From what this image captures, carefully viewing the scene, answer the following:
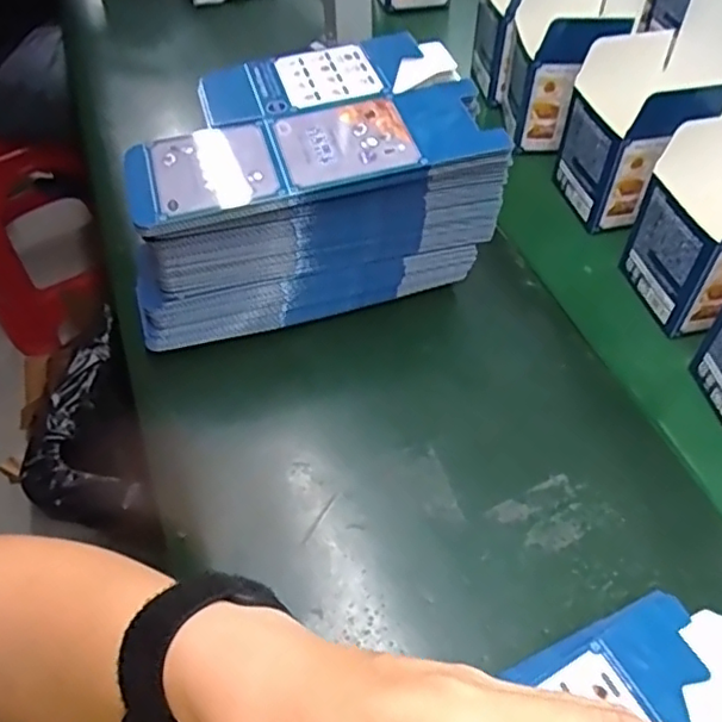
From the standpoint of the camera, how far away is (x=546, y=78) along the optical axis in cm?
57.8

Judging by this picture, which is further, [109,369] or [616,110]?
[109,369]

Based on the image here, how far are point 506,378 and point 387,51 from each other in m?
0.248

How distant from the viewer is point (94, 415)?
28.57 inches

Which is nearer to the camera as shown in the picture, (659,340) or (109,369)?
(659,340)

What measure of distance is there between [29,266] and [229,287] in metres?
1.307

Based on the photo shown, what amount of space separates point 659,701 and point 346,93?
0.405m

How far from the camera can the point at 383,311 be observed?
0.512 m

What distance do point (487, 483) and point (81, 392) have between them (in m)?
0.488

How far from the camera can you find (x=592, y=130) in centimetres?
52.9

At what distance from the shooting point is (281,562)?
0.403m

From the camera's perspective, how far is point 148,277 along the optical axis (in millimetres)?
481

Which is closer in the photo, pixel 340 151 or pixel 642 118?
pixel 340 151

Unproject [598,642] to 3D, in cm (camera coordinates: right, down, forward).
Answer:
(12.1, 14.4, 35.0)

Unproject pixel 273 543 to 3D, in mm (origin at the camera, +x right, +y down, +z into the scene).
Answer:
(-52, 110, 411)

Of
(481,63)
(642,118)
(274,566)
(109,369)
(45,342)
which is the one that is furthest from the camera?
(45,342)

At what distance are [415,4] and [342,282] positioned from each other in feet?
1.544

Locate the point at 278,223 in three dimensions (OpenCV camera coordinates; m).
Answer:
(-0.053, -0.088, 0.437)

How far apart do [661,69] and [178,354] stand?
1.434 feet

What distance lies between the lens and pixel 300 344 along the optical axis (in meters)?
0.498

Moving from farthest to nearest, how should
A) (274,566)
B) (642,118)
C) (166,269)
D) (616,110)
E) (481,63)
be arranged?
1. (481,63)
2. (616,110)
3. (642,118)
4. (166,269)
5. (274,566)

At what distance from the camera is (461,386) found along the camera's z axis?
18.81 inches

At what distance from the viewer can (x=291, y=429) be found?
1.497 feet
